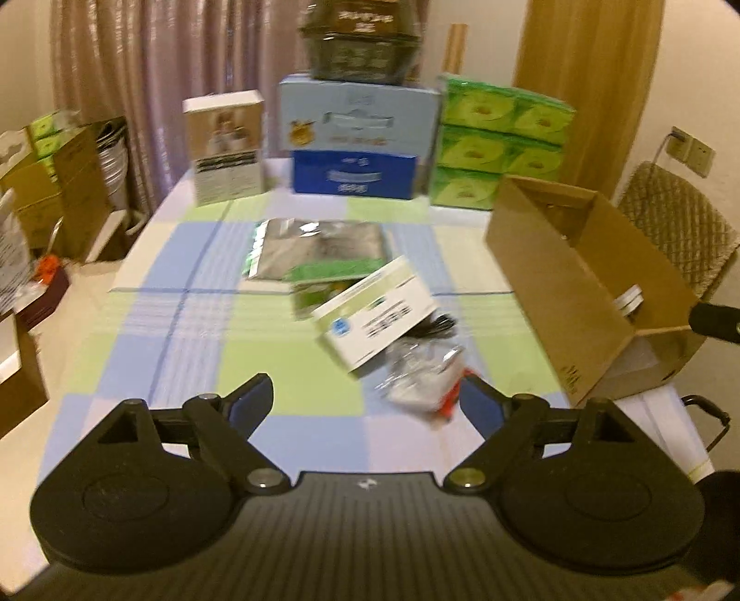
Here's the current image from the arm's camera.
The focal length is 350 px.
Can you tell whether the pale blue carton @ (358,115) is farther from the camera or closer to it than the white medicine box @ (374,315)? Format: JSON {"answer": "farther"}
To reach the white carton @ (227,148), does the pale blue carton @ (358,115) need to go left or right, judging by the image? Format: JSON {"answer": "left"}
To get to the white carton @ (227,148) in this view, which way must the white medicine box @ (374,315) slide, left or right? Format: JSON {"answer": "left"}
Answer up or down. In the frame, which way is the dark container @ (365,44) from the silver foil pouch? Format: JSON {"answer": "up"}
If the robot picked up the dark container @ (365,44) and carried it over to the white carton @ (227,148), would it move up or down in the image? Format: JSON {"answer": "down"}
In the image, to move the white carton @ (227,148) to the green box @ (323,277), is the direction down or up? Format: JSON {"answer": "down"}
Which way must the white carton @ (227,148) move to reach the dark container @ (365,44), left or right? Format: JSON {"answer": "right"}
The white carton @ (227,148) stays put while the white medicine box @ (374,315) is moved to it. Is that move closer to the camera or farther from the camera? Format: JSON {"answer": "farther"}
